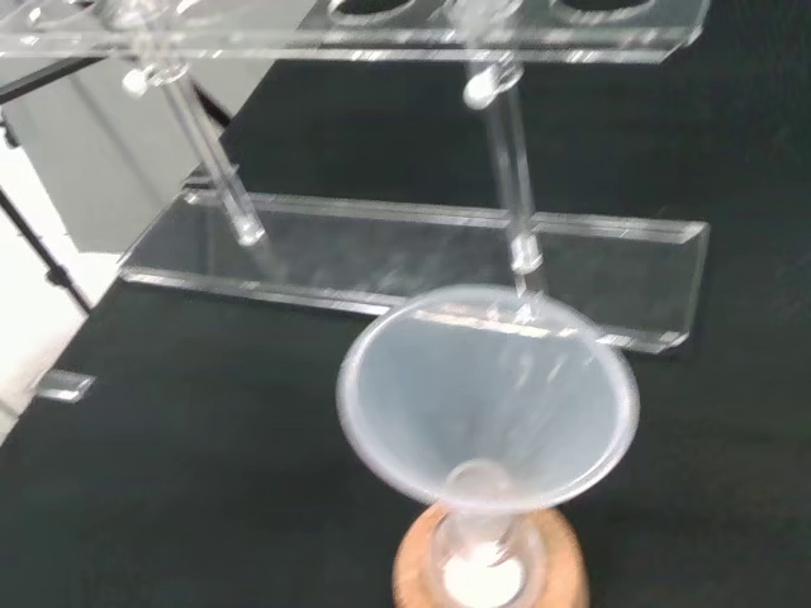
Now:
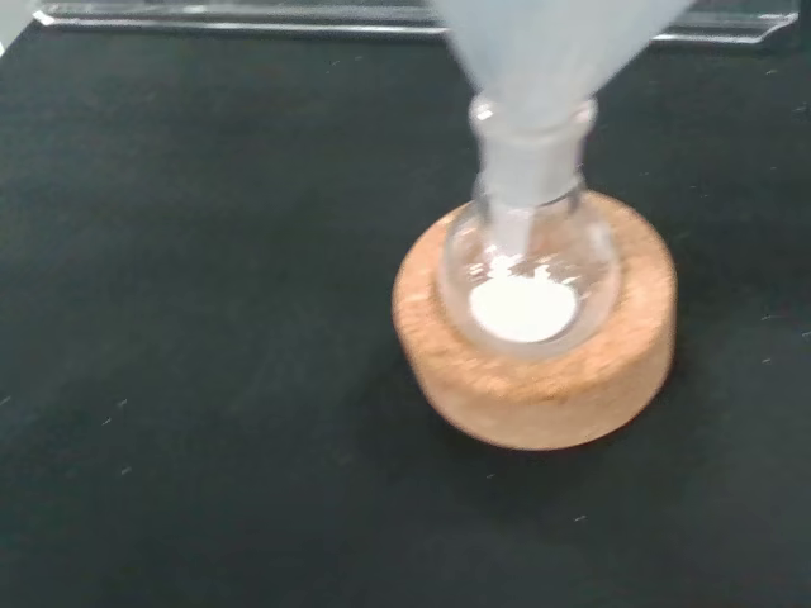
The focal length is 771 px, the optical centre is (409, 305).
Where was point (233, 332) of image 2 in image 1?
[277, 577]
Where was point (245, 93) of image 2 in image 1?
[285, 361]
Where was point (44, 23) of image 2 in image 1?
[126, 280]
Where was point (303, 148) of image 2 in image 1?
[329, 415]
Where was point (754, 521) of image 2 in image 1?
out of view
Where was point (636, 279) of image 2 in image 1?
[556, 571]
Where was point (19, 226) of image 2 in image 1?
[114, 471]
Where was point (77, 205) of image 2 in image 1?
[158, 456]
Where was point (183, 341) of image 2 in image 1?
[240, 582]
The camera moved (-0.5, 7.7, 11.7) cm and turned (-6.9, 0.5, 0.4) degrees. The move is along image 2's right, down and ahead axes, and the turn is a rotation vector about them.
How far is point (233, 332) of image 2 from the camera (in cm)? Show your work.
Match in image 1: (277, 577)
Lens distortion: small
With the camera's turn undone = (277, 577) rotated by (6.9, -0.5, -0.4) degrees = (276, 478)
Parallax in y = 478 - 332 = 146 px
Pixels from centre = 478 - 305 = 173 px
Depth = (focal length * move down - pixels from centre * move ahead) / parallax = (771 * 7.7 - 173 * 11.7) / 146 = (5936.7 - 2024.1) / 146 = 3912.6 / 146 = 26.8 cm
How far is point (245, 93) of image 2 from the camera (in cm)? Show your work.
Match in image 1: (285, 361)
Lens distortion: small
With the camera's turn undone = (285, 361) rotated by (6.9, -0.5, -0.4) degrees = (278, 269)
Parallax in y = 269 - 93 = 176 px
Pixels from centre = 269 - 305 = -36 px
Depth = (focal length * move down - pixels from centre * move ahead) / parallax = (771 * 7.7 - (-36) * 11.7) / 176 = (5936.7 - (-421.2)) / 176 = 6357.9 / 176 = 36.1 cm
